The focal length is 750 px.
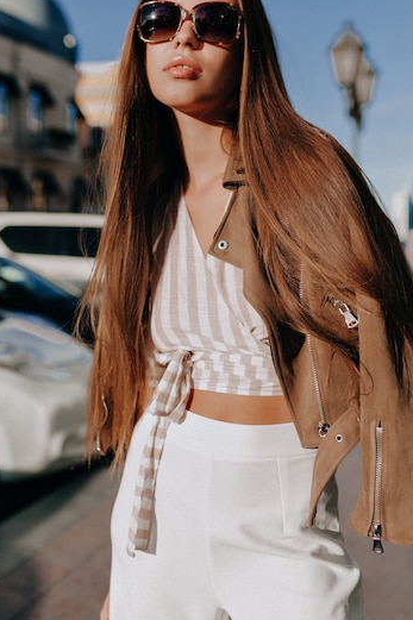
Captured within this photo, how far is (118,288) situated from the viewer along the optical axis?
1693 millimetres

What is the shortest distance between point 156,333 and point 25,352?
10.6ft

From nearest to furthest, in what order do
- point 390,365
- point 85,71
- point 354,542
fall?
point 390,365 → point 354,542 → point 85,71

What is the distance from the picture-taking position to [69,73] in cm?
3556

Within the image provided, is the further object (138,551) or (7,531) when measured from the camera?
(7,531)

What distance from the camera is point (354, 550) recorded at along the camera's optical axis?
12.4ft

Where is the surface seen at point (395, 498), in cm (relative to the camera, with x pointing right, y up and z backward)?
(34, -33, -134)

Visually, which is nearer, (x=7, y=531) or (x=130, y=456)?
(x=130, y=456)

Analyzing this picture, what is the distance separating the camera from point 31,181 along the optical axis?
3405 centimetres

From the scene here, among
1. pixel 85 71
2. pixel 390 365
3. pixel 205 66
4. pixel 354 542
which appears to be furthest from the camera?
pixel 85 71

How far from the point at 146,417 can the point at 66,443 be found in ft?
9.93

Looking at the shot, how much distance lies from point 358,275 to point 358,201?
0.14 meters

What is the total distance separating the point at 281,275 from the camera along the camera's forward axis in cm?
140

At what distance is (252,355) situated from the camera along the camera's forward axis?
1477 mm

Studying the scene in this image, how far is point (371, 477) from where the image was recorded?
4.42 feet

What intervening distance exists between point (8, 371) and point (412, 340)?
11.5 feet

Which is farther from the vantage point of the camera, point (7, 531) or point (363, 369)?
point (7, 531)

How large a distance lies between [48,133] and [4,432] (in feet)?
105

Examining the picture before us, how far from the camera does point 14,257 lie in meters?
11.0

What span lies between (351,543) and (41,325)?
9.44 ft

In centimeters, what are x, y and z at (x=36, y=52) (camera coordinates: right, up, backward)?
(-753, 1137, -3310)

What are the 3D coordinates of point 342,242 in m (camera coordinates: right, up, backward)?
(0.24, 0.12, -1.32)

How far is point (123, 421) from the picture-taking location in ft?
5.79
